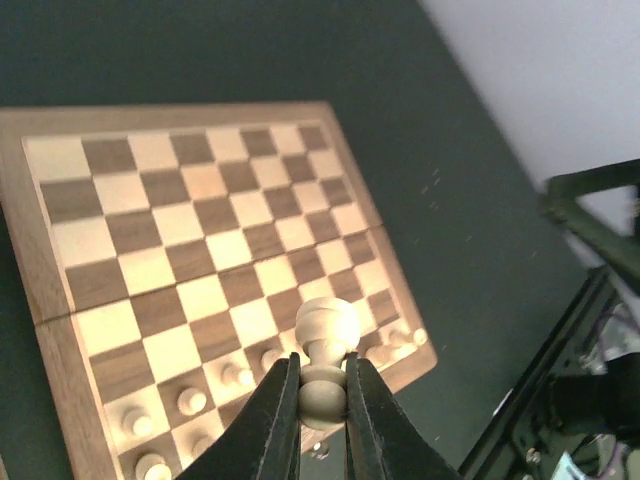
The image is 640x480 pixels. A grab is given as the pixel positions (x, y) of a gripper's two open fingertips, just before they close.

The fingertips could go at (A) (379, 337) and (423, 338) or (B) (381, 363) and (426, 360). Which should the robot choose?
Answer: A

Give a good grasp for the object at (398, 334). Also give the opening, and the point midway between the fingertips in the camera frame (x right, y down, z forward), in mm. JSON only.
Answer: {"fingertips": [[400, 320], [407, 360]], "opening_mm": 35, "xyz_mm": [73, 86, 347]}

